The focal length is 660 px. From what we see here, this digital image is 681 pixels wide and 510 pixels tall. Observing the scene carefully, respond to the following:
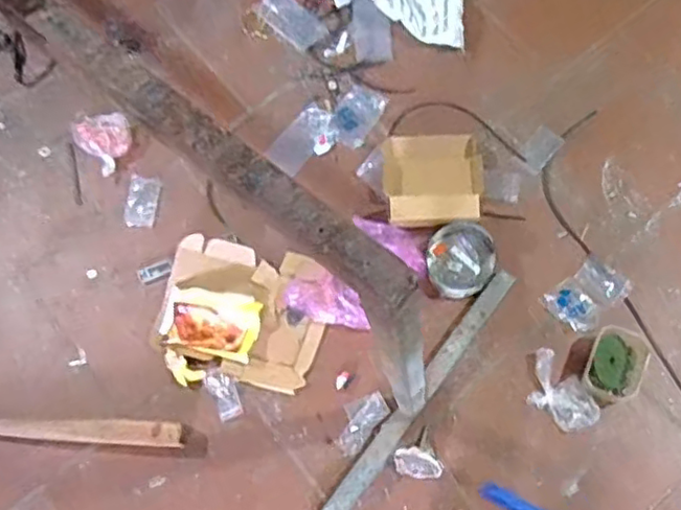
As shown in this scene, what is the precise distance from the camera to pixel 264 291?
4.559ft

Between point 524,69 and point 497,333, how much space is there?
2.105 feet

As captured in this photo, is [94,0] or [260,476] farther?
[94,0]

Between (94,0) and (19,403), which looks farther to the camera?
(94,0)

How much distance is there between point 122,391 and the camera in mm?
1405

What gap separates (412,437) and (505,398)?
0.200m

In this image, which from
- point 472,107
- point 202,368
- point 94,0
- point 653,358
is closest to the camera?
point 653,358

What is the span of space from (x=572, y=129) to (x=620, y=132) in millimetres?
116

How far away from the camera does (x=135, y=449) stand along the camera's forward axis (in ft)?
4.415

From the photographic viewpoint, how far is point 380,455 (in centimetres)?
125.5

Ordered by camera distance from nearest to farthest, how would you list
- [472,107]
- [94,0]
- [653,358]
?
1. [653,358]
2. [472,107]
3. [94,0]

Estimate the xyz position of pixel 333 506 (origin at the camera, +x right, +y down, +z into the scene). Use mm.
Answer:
(-10, 464, 1231)

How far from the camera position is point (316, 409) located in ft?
4.384

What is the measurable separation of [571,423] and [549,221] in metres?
0.430

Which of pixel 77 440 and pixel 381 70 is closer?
pixel 77 440

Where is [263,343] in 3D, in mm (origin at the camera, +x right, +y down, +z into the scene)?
(-150, 178, 1370)

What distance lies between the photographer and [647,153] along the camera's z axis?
4.726 ft

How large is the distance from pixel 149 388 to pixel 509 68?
1.053 meters

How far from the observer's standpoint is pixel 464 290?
1.343m

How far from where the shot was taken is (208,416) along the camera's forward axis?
4.411 feet

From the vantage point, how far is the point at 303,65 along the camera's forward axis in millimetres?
1599

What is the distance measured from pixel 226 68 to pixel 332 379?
0.781 meters

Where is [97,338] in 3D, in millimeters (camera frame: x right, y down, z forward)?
(-490, 172, 1463)
